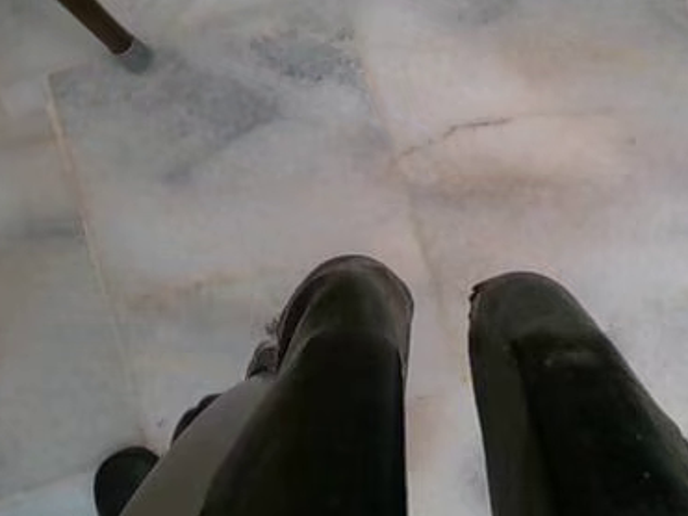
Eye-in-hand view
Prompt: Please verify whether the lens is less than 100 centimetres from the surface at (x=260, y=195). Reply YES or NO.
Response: YES

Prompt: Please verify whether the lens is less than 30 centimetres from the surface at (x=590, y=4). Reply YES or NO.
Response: NO

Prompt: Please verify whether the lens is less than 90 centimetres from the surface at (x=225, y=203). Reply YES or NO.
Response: YES

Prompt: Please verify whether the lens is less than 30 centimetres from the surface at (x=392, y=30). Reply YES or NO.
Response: NO

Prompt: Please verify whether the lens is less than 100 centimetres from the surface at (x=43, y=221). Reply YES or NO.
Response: YES

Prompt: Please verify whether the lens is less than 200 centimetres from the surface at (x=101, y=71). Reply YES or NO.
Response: YES

